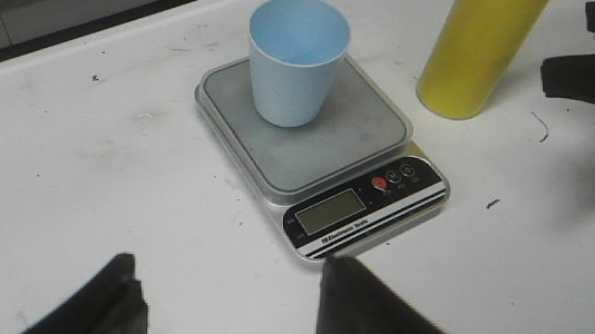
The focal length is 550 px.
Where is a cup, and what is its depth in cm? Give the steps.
Location: (299, 33)
Opposite edges: (250, 61), (339, 61)
Apparent size = 339 − 250 = 89 px
True size ≈ 6.4 cm
Depth = focal length × true size / apparent size = 550 × 6.4 / 89 = 39.6 cm
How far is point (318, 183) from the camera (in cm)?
42.0
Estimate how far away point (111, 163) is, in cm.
46.5
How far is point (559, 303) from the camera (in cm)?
40.9
